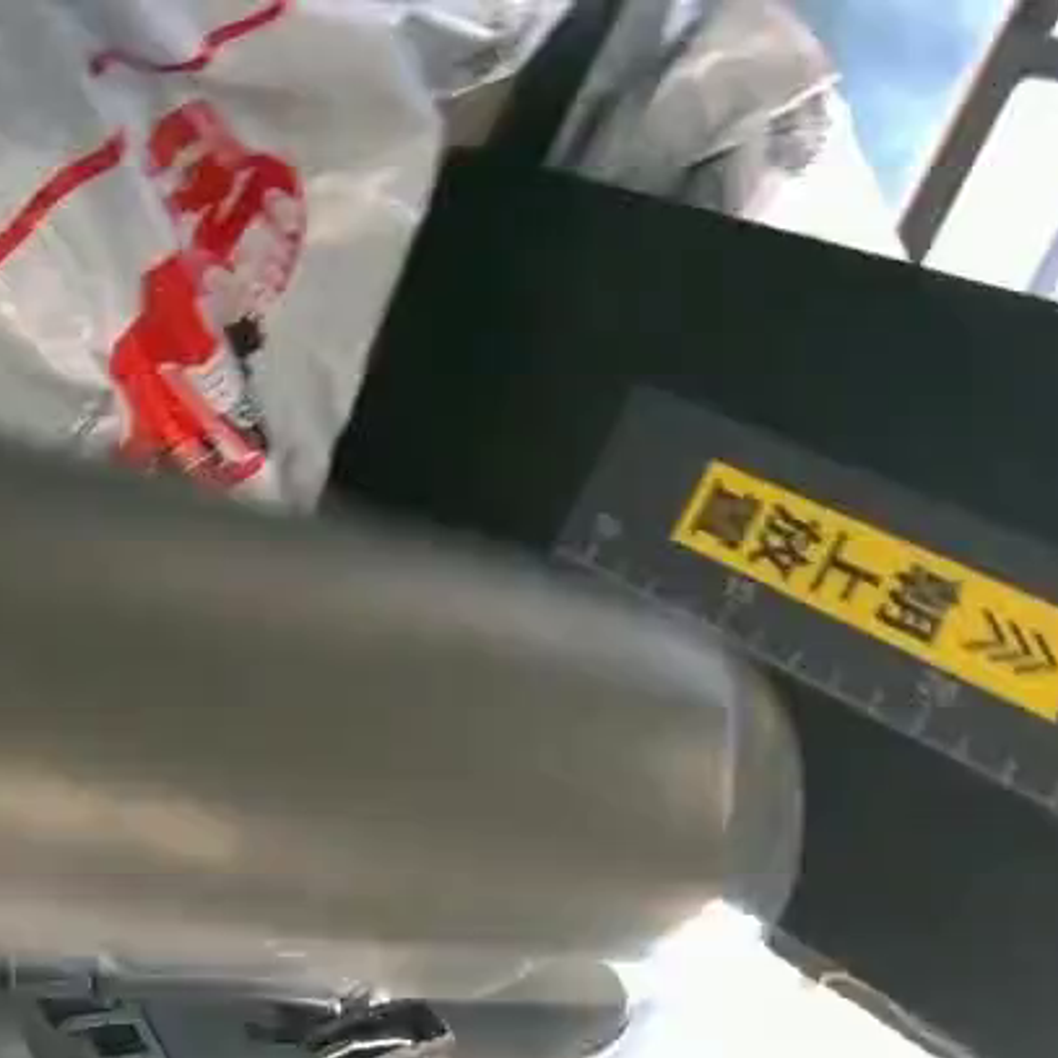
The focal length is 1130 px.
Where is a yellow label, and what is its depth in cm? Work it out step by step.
Pixel: (877, 583)
Opposite edges: (869, 633), (909, 543)
Size in the image = √((909 − 869)² + (633 − 543)²) = 98 px
Actual size ≈ 2.1 cm
Depth = focal length × actual size / size in the image = 1130 × 2.1 / 98 = 24.2 cm
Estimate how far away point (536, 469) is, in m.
0.307
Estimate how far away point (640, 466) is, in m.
0.287
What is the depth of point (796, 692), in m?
0.251
